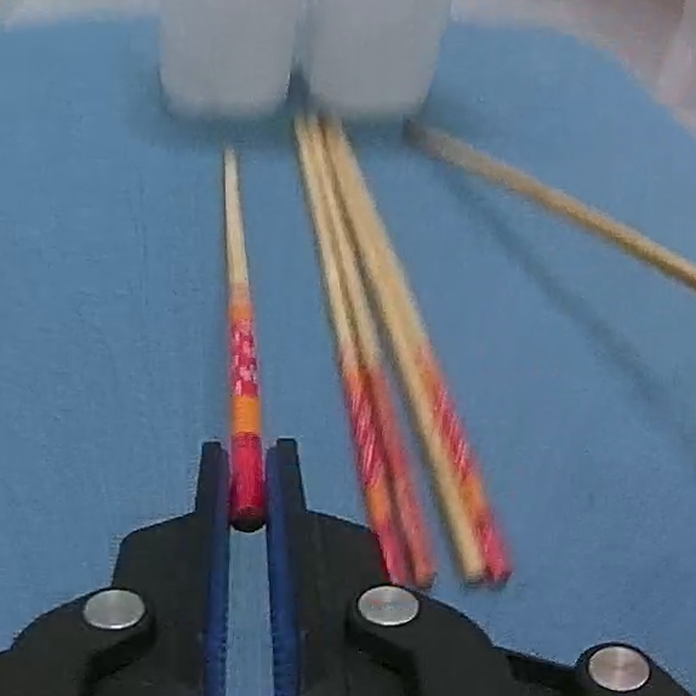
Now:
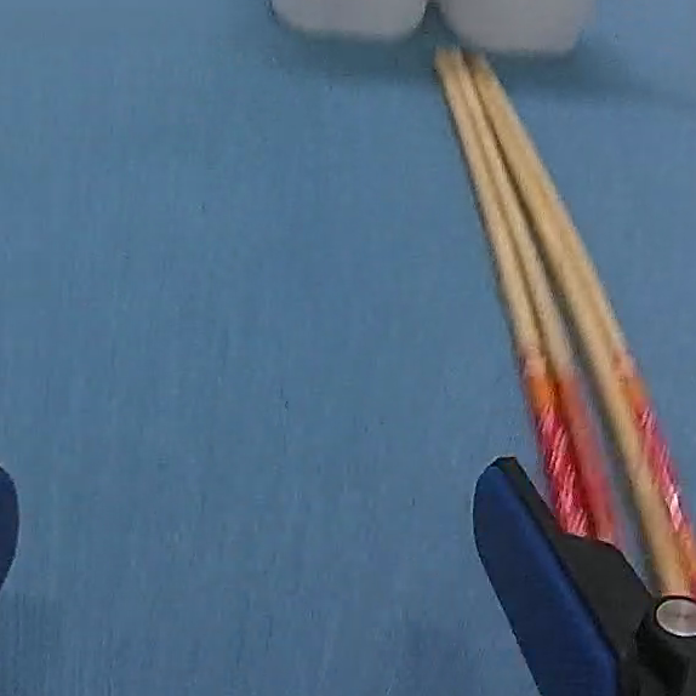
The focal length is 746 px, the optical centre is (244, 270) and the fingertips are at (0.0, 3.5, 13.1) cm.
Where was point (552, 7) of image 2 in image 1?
[396, 75]
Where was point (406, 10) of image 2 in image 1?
[272, 86]
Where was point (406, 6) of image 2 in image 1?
[272, 83]
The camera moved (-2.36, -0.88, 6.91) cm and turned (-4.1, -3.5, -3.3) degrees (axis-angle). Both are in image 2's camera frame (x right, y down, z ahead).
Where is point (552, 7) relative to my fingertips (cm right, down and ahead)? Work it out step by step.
Match in image 1: (396, 75)
Lens distortion: too large to triangulate
Depth: about 28.2 cm
Right of the camera: about 13.0 cm
Down from the camera: about -11.1 cm
From the fingertips = (right, down, depth) - fingertips = (13.0, -11.1, 28.2) - (0.0, 3.5, 13.1) = (13.0, -14.6, 15.1) cm
Between the fingers? no
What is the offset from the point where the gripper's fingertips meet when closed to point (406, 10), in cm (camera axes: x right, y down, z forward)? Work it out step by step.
Match in image 1: (272, 86)
Lens distortion: too large to triangulate
Depth: about 28.8 cm
Right of the camera: about 6.6 cm
Down from the camera: about -10.7 cm
From the fingertips = (right, down, depth) - fingertips = (6.6, -10.7, 28.8) - (0.0, 3.5, 13.1) = (6.6, -14.2, 15.7) cm
Between the fingers? no
